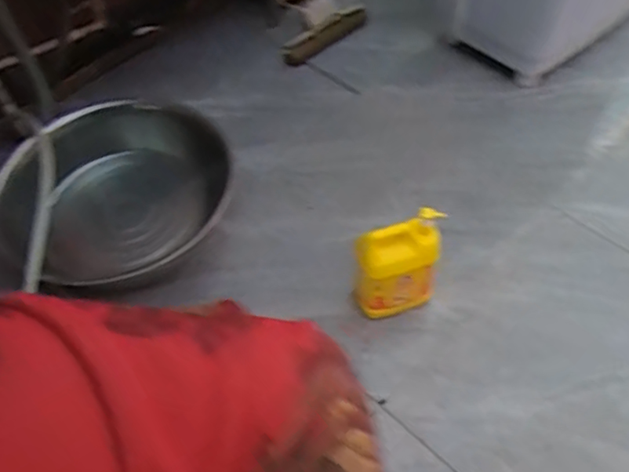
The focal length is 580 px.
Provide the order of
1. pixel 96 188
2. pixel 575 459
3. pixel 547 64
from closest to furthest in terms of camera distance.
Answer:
pixel 575 459 < pixel 96 188 < pixel 547 64

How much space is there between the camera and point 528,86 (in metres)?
2.007

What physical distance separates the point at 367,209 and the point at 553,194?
0.570 metres

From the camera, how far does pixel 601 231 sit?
5.388ft

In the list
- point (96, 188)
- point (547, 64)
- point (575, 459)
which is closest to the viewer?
point (575, 459)

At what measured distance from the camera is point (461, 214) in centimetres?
170.4

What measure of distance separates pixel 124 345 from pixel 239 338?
4.6 centimetres

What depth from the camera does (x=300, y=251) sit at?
1.592 meters

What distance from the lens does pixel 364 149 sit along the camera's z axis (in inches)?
68.86

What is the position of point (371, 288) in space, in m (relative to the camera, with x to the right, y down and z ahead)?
(0.142, 0.132, 1.450)

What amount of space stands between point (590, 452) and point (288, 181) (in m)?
1.008

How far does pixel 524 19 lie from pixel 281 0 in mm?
841

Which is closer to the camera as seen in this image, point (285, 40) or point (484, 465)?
point (484, 465)

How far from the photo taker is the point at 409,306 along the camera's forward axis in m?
1.495

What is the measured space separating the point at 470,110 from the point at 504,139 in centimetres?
13.4

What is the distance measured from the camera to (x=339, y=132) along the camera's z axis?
1785mm

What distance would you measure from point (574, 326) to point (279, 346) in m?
1.408

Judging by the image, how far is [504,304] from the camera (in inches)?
58.32

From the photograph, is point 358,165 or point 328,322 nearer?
point 328,322

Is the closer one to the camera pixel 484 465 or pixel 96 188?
pixel 484 465

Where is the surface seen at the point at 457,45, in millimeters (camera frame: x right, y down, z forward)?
(501, -666, 2037)

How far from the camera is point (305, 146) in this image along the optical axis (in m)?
1.726

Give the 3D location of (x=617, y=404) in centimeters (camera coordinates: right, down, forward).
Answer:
(71.0, 39.4, 136.2)
